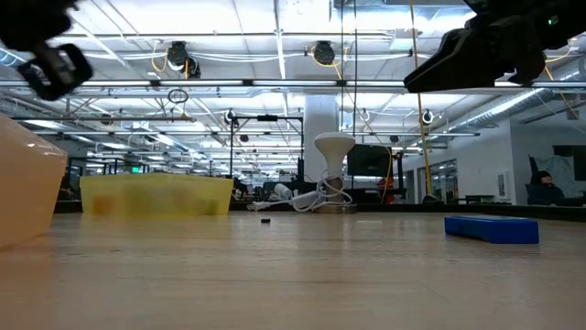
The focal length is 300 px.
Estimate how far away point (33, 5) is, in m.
0.213
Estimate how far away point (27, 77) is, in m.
0.257
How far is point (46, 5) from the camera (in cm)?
21.4
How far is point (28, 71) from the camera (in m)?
0.252
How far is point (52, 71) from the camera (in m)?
0.280
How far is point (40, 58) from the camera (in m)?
0.270
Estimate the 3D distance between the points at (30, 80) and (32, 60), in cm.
1.9
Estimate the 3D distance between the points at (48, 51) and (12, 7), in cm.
3.7
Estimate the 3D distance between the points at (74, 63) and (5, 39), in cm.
6.1
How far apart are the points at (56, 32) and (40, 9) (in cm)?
4.5
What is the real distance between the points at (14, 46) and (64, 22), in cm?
4.3
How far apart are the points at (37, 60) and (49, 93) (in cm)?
3.3
